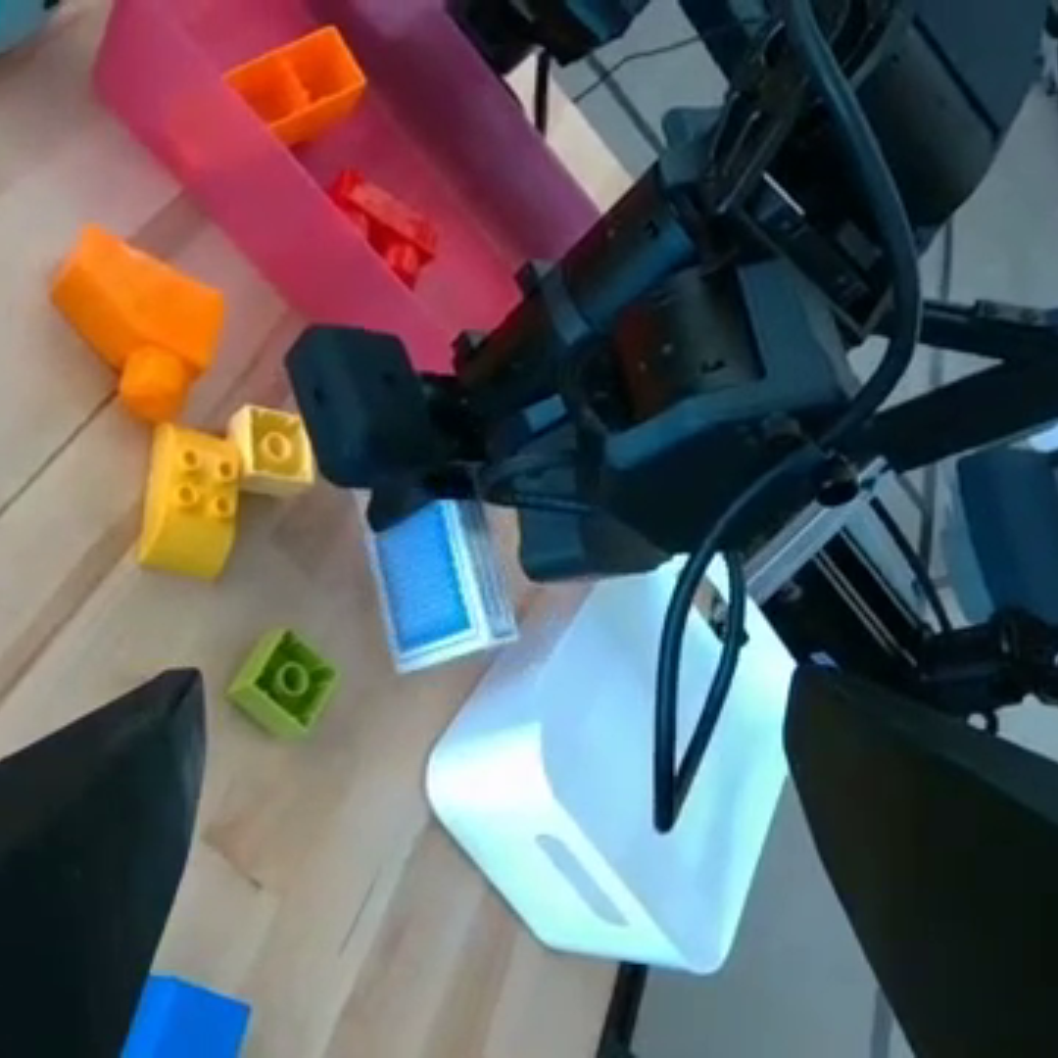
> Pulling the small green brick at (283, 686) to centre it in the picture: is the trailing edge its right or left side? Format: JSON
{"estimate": "left"}
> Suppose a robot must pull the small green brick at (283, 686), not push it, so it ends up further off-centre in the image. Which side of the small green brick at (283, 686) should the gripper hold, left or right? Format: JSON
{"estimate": "left"}
